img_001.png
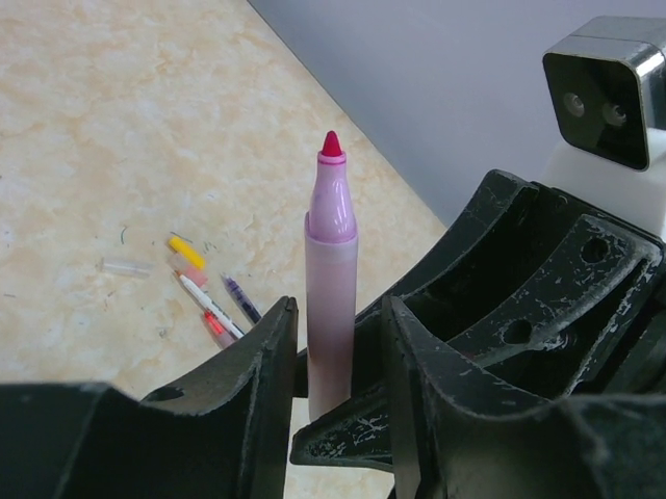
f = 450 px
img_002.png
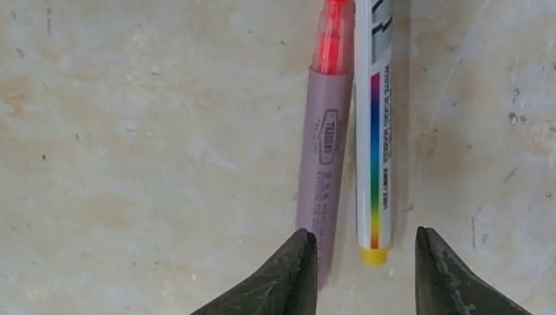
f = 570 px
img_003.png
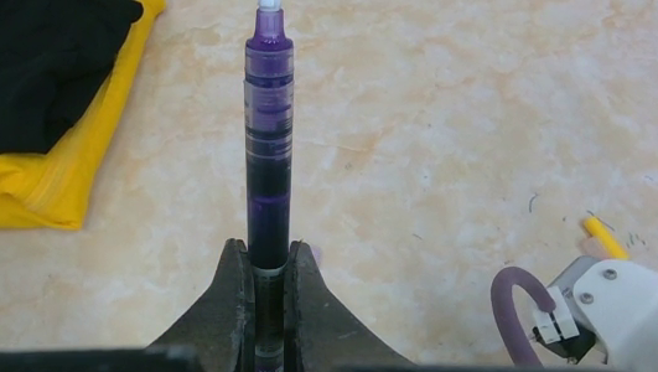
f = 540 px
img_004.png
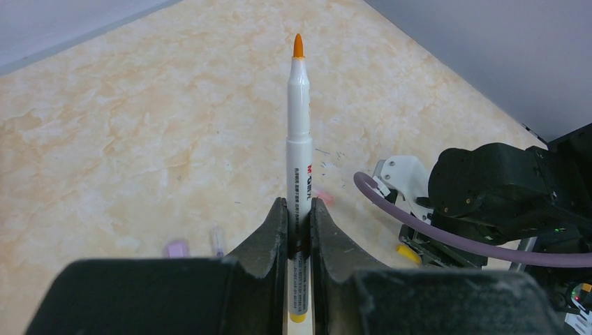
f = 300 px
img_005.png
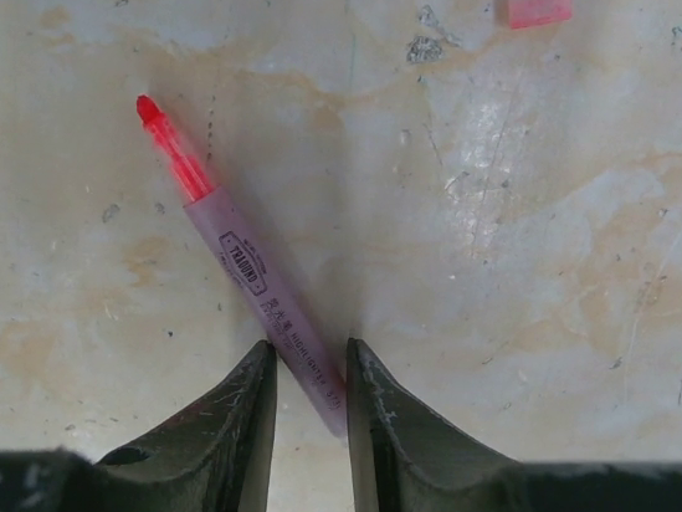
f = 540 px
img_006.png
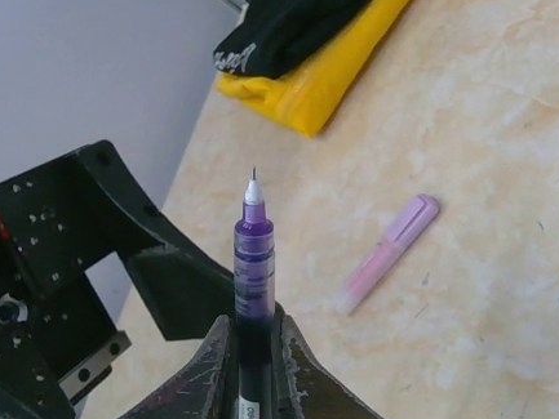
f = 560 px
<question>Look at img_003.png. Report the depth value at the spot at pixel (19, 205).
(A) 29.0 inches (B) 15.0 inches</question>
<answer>(B) 15.0 inches</answer>
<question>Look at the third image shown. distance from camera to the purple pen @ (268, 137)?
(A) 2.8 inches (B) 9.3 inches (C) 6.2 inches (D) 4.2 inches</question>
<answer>(D) 4.2 inches</answer>
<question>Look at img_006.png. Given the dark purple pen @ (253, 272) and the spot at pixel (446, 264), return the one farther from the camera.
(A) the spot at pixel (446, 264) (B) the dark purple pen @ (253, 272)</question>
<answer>(A) the spot at pixel (446, 264)</answer>
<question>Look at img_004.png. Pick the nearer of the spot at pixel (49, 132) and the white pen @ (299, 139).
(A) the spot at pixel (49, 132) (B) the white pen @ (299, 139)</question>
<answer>(B) the white pen @ (299, 139)</answer>
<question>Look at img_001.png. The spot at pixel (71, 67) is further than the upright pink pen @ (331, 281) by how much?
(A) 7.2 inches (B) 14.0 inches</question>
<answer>(B) 14.0 inches</answer>
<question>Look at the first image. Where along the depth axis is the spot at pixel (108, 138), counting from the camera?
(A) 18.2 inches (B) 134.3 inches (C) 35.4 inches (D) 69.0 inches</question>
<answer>(A) 18.2 inches</answer>
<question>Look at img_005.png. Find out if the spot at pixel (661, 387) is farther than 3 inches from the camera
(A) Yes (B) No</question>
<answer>(A) Yes</answer>
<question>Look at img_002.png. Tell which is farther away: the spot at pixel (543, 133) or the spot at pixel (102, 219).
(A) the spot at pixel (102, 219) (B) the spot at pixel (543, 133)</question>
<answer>(A) the spot at pixel (102, 219)</answer>
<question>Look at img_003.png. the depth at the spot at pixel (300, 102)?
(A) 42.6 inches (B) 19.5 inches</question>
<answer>(B) 19.5 inches</answer>
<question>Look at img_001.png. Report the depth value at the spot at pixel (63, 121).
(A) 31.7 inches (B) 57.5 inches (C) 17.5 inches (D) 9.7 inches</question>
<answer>(C) 17.5 inches</answer>
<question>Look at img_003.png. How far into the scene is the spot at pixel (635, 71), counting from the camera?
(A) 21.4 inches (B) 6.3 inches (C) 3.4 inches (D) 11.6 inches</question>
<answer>(A) 21.4 inches</answer>
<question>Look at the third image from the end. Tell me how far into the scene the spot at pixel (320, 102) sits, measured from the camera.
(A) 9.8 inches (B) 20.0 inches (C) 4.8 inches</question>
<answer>(B) 20.0 inches</answer>
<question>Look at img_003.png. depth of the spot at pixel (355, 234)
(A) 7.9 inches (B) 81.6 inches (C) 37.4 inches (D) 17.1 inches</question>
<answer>(D) 17.1 inches</answer>
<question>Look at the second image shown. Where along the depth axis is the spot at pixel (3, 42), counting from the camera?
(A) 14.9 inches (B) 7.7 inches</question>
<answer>(B) 7.7 inches</answer>
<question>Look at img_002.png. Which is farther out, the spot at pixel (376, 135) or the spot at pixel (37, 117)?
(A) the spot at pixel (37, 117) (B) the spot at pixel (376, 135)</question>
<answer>(A) the spot at pixel (37, 117)</answer>
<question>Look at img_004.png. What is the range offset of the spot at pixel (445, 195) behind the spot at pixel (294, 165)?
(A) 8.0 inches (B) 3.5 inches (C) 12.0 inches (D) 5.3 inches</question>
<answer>(D) 5.3 inches</answer>
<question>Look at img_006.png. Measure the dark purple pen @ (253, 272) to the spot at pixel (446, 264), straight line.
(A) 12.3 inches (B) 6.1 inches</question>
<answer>(A) 12.3 inches</answer>
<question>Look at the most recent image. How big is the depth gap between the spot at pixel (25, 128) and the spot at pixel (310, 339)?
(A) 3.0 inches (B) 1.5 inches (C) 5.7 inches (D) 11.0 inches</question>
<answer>(D) 11.0 inches</answer>
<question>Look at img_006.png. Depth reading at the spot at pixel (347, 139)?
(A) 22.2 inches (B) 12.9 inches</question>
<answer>(A) 22.2 inches</answer>
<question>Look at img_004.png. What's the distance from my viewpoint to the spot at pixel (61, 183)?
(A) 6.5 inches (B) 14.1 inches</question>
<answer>(B) 14.1 inches</answer>
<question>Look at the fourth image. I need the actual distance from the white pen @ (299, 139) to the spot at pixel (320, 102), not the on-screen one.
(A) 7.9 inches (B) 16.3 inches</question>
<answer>(B) 16.3 inches</answer>
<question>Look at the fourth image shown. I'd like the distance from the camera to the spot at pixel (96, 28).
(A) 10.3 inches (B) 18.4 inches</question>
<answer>(B) 18.4 inches</answer>
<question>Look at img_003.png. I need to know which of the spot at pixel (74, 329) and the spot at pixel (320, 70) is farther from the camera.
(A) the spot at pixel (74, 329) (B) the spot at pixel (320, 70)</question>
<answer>(B) the spot at pixel (320, 70)</answer>
